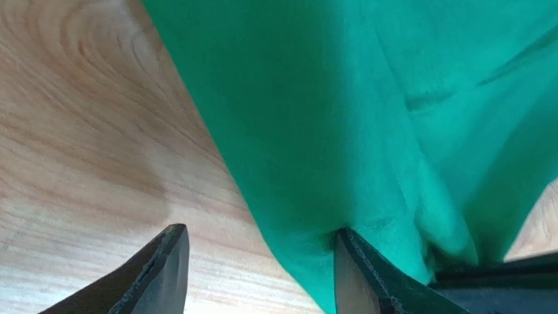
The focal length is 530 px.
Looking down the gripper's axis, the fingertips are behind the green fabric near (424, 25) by sixty-six millimetres.
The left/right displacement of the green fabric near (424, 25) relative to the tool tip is fifty-two millimetres right.
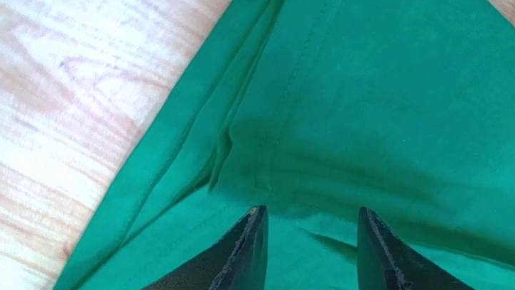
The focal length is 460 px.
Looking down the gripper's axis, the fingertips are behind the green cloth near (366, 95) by sixty-nine millimetres.
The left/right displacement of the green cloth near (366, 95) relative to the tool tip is twenty-three millimetres right.
